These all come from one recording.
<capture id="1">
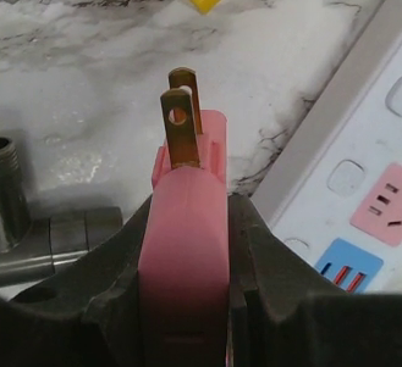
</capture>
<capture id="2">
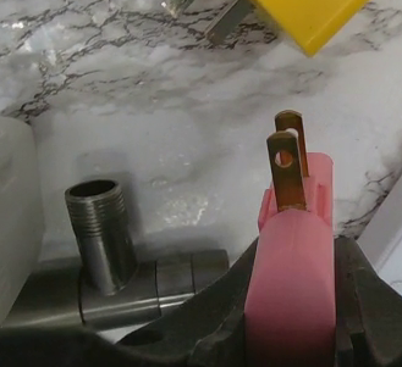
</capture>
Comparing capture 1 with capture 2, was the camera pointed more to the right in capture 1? yes
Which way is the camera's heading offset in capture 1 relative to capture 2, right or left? right
